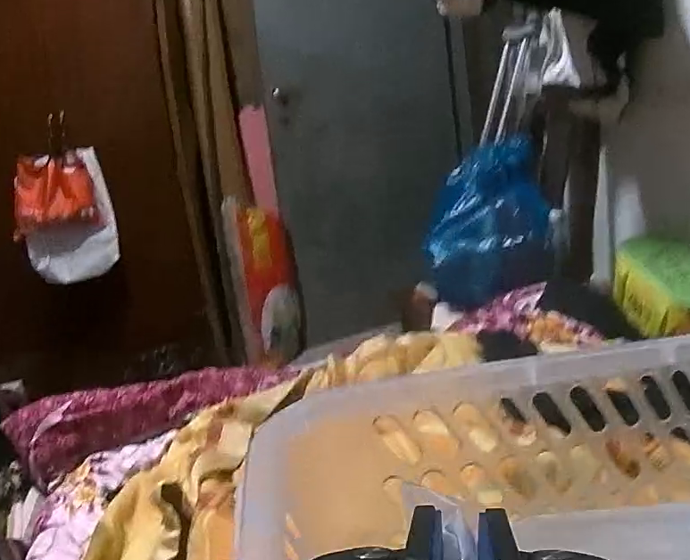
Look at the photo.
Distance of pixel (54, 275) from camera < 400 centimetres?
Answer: yes
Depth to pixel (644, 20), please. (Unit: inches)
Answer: The depth is 44.0 inches.
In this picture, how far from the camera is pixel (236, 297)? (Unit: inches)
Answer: Close to 96.9 inches.
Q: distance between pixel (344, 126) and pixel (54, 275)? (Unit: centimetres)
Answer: Close to 119.0 centimetres.
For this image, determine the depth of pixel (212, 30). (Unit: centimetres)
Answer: The depth is 242.4 centimetres.
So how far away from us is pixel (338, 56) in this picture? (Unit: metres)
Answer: Looks like 2.443 metres.
